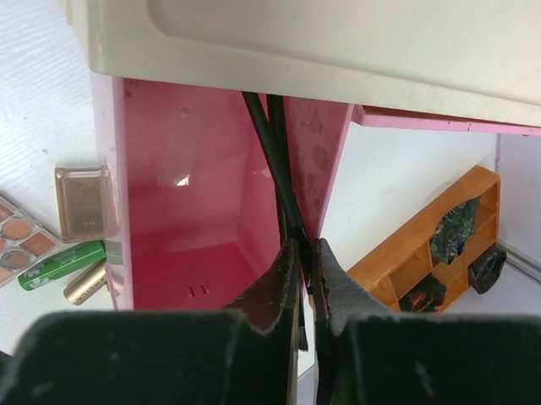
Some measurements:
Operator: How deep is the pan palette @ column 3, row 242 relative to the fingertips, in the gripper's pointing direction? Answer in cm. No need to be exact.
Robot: ~8 centimetres
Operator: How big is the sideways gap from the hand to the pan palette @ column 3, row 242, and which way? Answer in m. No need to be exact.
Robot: left by 0.24 metres
